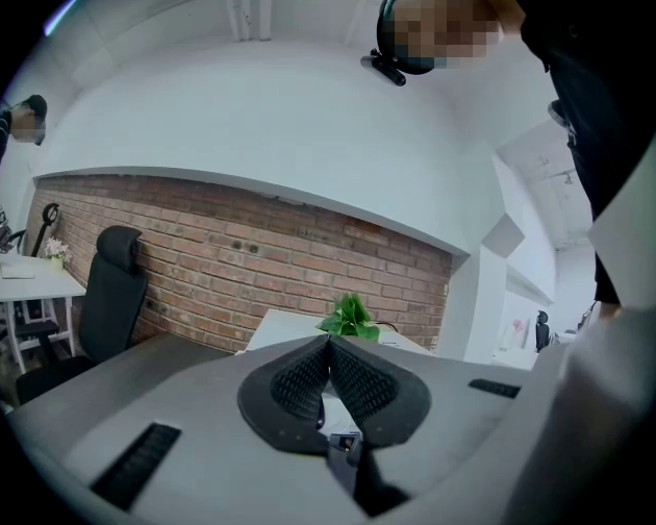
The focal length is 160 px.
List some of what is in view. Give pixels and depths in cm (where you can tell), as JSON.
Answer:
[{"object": "brick wall", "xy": [256, 260], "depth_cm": 58.6}, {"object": "black office chair", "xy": [111, 299]}]

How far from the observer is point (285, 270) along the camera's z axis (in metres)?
0.61

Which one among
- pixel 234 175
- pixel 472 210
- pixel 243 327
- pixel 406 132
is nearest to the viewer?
pixel 234 175

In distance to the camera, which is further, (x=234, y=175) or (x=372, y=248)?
(x=372, y=248)

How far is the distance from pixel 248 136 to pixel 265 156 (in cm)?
12.6

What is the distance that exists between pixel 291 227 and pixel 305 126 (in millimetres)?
424

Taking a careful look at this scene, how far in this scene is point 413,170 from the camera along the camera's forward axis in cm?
61.4

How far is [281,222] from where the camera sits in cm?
61.2

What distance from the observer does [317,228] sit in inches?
25.33

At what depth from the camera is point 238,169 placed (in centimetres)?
45.3

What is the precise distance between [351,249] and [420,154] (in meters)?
0.61

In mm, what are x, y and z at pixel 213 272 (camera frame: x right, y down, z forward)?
(-454, 40, 546)

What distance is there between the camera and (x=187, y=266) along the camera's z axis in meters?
0.52

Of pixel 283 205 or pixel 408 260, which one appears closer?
pixel 283 205

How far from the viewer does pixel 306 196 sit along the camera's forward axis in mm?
533

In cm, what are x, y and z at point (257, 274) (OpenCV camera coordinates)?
(-27.6, 4.7, 58.5)

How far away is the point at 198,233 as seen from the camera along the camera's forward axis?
0.54 meters

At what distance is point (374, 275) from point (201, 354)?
0.78m
